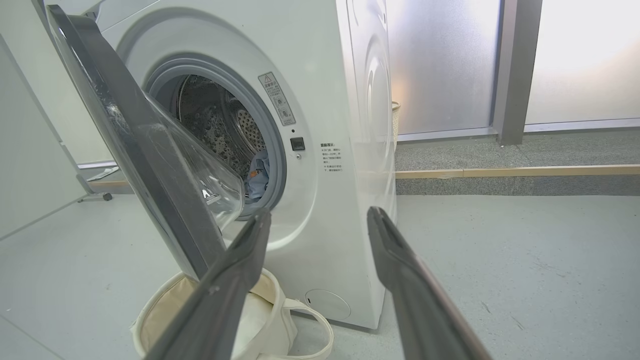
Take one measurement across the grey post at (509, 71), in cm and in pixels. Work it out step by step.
Real span ≈ 13.0 cm
Edge pixels: (497, 70), (532, 73)
Span in the image = √((532 - 497)² + (73 - 70)²) = 35 px
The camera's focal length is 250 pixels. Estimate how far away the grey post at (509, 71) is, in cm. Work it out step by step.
Distance from the camera = focal length · real span / span in the image = 250 · 13.0 / 35 = 92.9 cm
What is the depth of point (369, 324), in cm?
55.3
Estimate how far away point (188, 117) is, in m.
0.668
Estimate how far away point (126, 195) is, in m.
1.906
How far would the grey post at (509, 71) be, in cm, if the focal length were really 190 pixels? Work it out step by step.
Distance from the camera = focal length · real span / span in the image = 190 · 13.0 / 35 = 70.6 cm
